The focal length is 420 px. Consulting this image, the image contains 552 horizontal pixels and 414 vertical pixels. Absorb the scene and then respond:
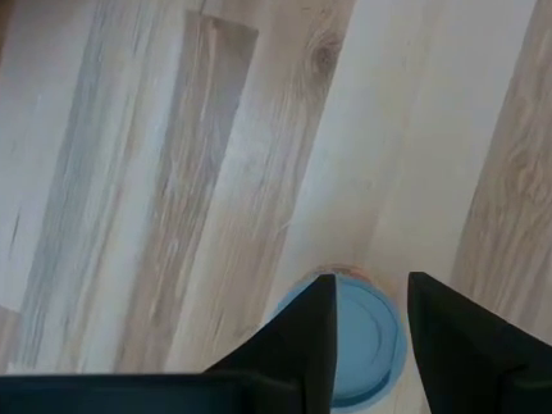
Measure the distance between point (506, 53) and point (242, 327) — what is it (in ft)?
0.65

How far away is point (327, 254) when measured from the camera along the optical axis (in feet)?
0.72

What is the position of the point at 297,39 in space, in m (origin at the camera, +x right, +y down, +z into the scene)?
(0.012, -0.087, 0.217)

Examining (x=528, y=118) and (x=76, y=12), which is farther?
(x=76, y=12)

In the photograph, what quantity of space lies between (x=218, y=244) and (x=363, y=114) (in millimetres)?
103

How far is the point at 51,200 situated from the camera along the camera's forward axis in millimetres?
245

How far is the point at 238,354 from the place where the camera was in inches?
2.57

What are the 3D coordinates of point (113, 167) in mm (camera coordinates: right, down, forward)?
(-86, -21, 238)

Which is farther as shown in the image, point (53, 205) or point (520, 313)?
point (53, 205)

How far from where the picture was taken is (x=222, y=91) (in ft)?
0.74

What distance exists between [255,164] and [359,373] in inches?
4.67

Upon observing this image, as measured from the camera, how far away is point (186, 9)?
0.23m

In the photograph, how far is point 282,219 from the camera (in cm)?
22.2

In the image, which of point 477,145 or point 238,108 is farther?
point 238,108

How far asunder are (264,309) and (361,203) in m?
0.08

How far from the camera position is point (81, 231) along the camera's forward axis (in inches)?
9.54

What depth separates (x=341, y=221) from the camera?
21.6 centimetres

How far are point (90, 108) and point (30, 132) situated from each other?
0.04m

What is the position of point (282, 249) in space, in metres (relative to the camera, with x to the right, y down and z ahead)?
(0.004, 0.023, 0.223)

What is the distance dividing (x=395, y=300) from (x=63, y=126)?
0.663 ft

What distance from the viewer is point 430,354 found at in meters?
0.08
